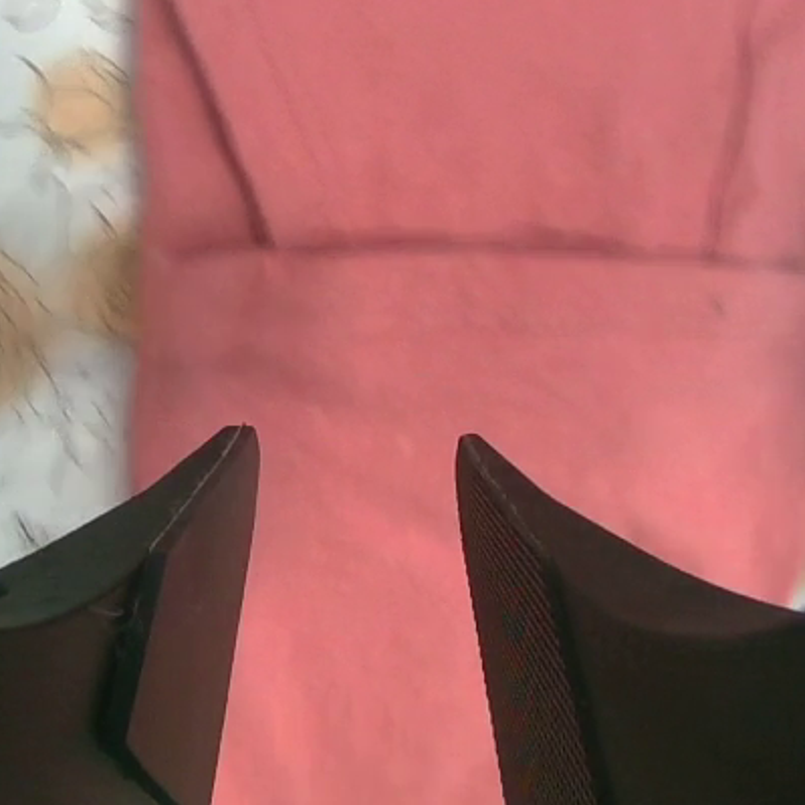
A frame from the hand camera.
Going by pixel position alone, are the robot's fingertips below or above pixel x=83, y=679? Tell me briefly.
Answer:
The robot's fingertips appear above pixel x=83, y=679 in the photo.
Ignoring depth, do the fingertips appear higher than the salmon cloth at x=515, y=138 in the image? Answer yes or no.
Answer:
No.
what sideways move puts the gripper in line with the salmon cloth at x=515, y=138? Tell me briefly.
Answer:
Probably 0.043 m right.
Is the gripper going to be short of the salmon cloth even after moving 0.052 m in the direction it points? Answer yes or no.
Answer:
Yes.
